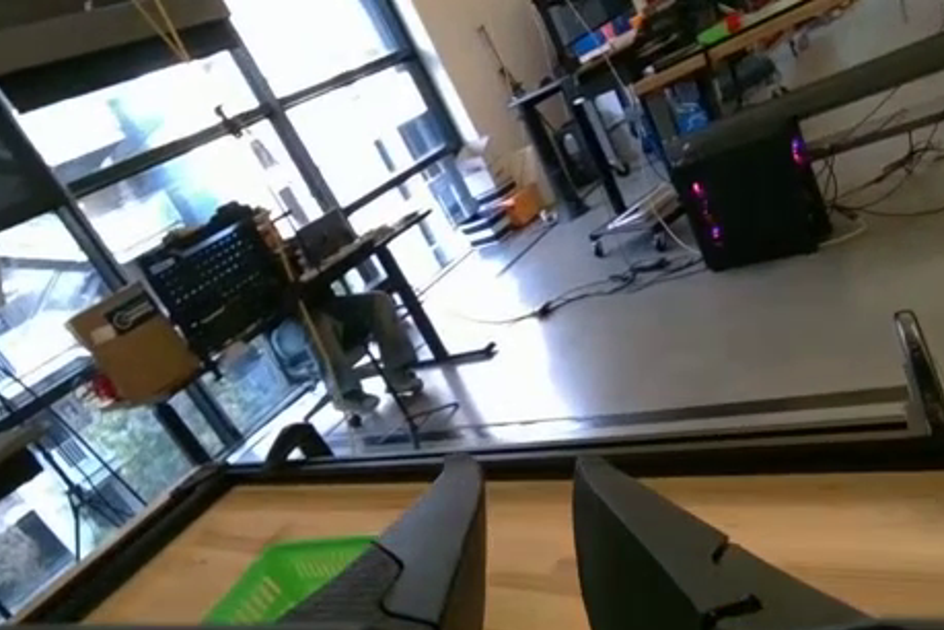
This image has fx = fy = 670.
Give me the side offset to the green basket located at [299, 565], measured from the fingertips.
Probably 0.129 metres left.
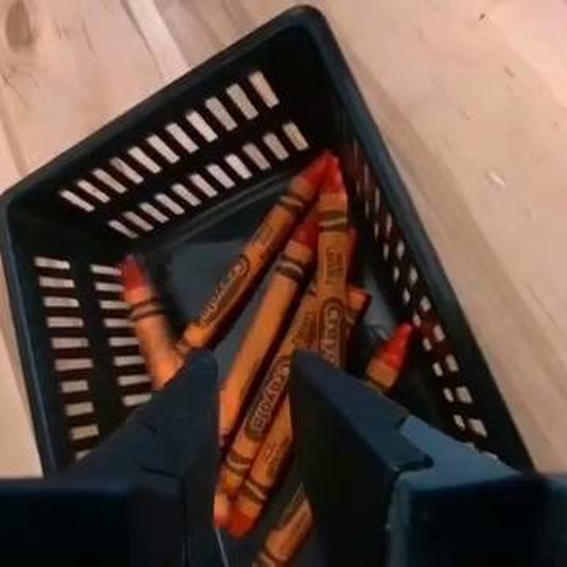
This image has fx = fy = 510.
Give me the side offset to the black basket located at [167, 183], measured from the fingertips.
Probably 0.025 metres left.
